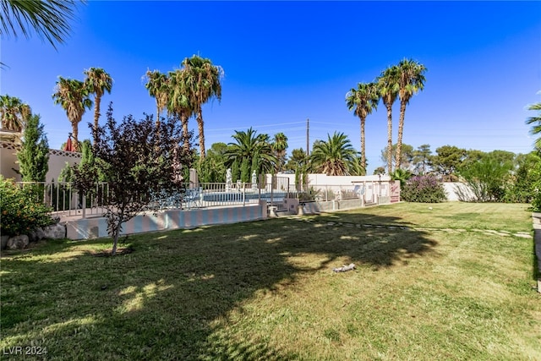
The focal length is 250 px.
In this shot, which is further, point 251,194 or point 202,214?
point 251,194

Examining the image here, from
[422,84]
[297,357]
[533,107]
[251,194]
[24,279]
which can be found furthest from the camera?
[422,84]

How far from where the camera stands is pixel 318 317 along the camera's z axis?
3.16 m

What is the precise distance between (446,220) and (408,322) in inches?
452

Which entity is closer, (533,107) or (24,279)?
(24,279)

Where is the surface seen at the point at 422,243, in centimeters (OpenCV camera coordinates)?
(442, 185, 739)

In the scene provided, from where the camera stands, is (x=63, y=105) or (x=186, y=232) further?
(x=63, y=105)

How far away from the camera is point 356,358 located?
2387 millimetres

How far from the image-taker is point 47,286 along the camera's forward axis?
12.5ft

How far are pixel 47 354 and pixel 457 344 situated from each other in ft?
13.1

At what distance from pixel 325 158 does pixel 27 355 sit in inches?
1281

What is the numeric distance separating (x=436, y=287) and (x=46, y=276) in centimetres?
650

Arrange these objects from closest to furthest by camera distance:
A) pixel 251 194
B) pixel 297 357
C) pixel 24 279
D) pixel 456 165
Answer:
pixel 297 357, pixel 24 279, pixel 251 194, pixel 456 165

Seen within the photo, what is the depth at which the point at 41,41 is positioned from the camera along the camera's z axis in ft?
9.05

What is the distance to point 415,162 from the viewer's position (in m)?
62.3

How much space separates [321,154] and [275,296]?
3117 centimetres

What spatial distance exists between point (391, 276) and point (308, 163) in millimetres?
31001

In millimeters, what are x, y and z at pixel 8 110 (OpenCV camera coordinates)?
(-21521, -5753, 20781)

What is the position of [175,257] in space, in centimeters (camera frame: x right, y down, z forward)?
(-209, 169, 556)

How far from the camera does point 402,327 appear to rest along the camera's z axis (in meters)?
2.96

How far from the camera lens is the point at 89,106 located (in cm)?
2384

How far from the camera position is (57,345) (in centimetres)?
241

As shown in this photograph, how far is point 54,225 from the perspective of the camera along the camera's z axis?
6812mm
